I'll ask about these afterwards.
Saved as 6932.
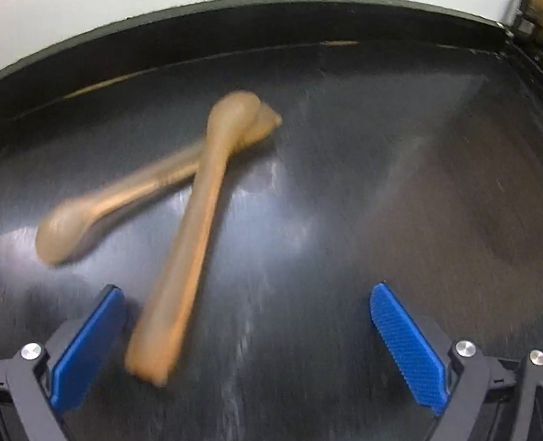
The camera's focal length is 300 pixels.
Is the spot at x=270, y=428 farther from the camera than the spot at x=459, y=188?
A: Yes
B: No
B
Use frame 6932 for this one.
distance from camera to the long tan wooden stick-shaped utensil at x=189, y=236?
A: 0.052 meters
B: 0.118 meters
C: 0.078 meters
B
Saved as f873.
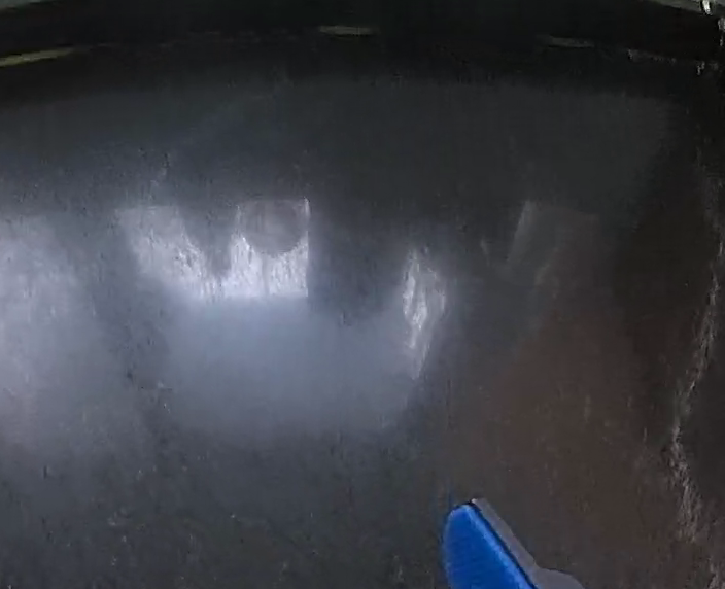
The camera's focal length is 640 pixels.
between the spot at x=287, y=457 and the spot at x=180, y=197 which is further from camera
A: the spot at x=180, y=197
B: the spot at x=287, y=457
A
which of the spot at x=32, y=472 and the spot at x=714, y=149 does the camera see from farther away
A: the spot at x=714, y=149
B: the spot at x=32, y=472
A
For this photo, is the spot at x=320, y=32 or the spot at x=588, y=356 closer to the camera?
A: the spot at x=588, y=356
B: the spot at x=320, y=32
A
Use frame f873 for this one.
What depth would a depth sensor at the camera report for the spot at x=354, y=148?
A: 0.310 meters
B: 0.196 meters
A
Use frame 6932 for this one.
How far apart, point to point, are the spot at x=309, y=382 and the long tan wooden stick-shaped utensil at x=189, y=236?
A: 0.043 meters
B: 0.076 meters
B
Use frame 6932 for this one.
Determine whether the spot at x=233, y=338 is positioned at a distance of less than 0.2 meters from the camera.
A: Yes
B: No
A
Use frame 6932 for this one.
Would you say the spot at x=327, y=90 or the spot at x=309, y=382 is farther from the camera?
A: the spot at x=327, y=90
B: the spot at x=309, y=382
A
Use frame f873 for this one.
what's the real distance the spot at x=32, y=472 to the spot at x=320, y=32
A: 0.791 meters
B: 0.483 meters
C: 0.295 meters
C
